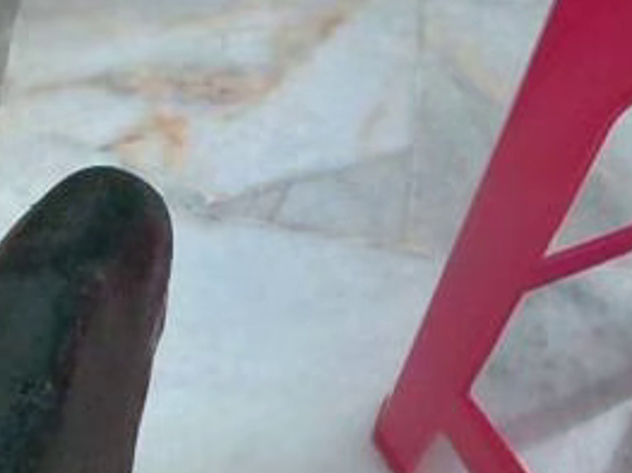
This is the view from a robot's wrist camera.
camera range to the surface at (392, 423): 25 inches.
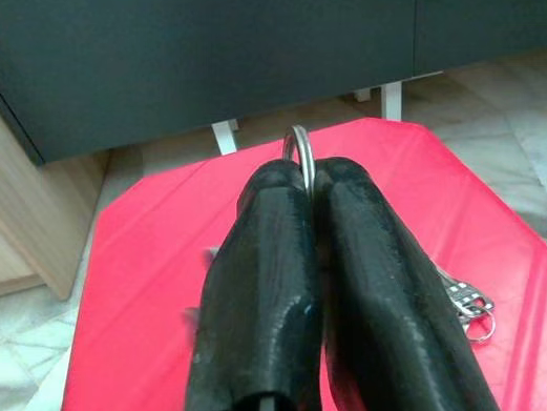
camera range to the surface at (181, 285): 10 inches.
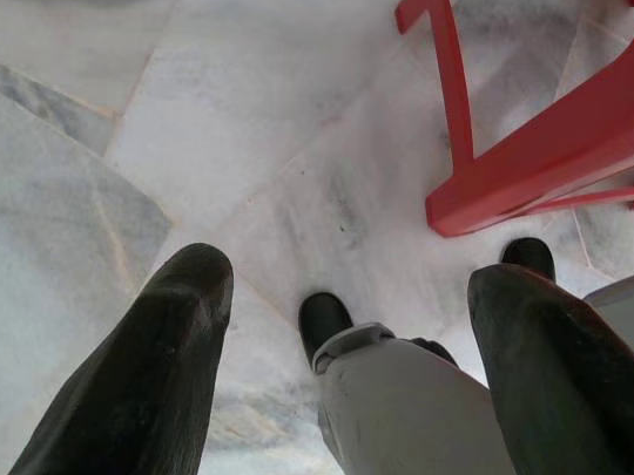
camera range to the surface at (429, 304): 25 inches.
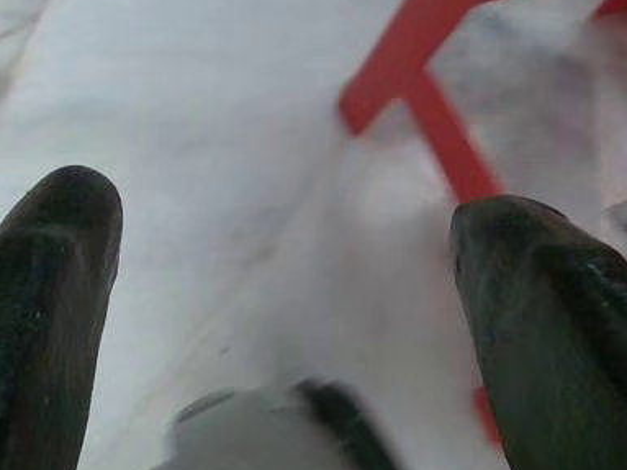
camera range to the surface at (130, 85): 24 inches.
